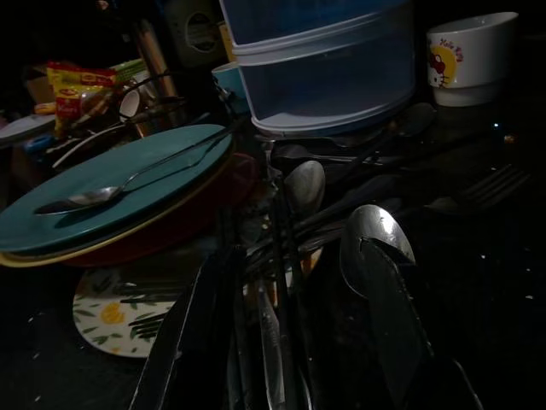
Which has the lower depth value, the surface at x=210, y=45 or the surface at x=346, y=222?
the surface at x=346, y=222
Which has the lower depth value, the surface at x=59, y=218 or the surface at x=450, y=285?
the surface at x=450, y=285
Which has the lower depth value, the surface at x=103, y=79 or the surface at x=232, y=41?
the surface at x=232, y=41
Let me know the depth of the surface at x=93, y=76. Roughly is fine.
34in
The surface at x=103, y=79 is how far from the surface at x=232, y=41? Roughly is fine.
24in
How far from the surface at x=59, y=218 is the surface at x=346, y=222? Roughly is fine.
10in
